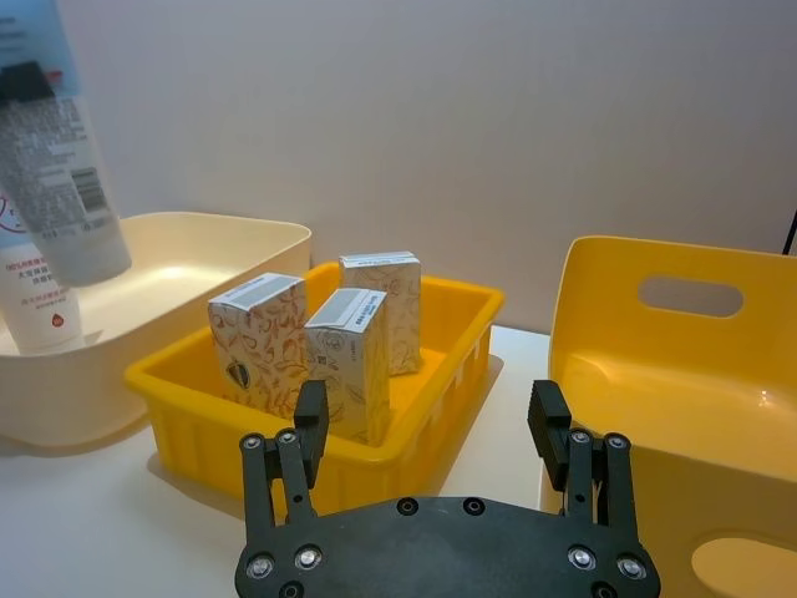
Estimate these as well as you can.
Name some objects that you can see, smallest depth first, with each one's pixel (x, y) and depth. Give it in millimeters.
small patterned box: [348, 335], 272 mm
yellow plastic basket: [198, 431], 275 mm
white plastic tube: [51, 168], 281 mm
small patterned box: [257, 327], 308 mm
small patterned box: [397, 274], 386 mm
white plastic tube: [41, 315], 395 mm
yellow plastic bin: [689, 353], 421 mm
cream plastic bin: [181, 261], 644 mm

